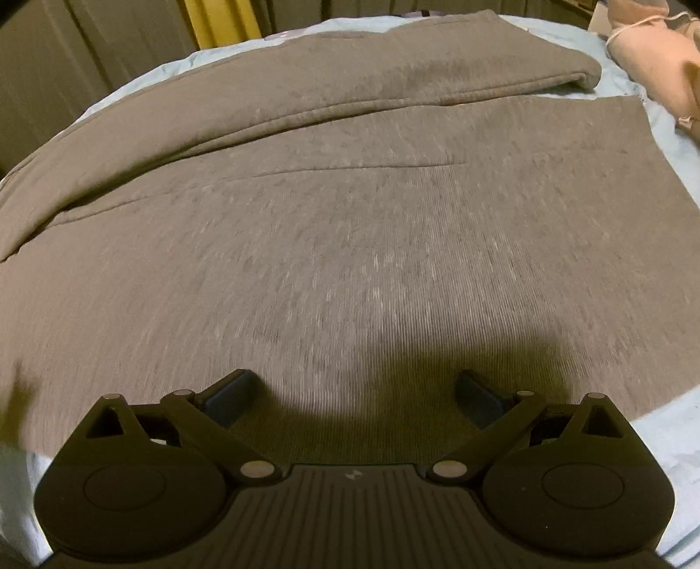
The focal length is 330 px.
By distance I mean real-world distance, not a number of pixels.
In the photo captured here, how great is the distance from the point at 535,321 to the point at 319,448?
0.374ft

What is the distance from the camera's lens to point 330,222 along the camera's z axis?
0.174 m

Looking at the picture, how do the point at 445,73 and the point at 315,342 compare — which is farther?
the point at 445,73

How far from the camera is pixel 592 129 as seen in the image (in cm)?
18.8

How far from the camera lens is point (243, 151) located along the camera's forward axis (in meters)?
0.208

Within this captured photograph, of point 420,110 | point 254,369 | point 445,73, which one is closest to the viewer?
point 254,369

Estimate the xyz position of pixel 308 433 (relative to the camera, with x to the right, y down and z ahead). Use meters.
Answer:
(-0.019, 0.057, 0.127)

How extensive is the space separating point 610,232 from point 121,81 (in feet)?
4.619

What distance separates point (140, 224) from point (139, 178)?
59mm

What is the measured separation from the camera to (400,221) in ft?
0.566

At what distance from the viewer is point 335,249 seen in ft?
0.547

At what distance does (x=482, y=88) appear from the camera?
0.205m

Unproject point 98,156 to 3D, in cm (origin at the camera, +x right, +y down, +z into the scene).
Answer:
(-26.6, -14.7, 23.7)

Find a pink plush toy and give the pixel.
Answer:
[652,53]

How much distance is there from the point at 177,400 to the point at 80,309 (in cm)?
16.4

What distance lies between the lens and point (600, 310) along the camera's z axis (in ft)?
0.441

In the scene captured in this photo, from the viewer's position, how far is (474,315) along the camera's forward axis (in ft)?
0.475

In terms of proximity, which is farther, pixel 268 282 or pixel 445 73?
pixel 445 73
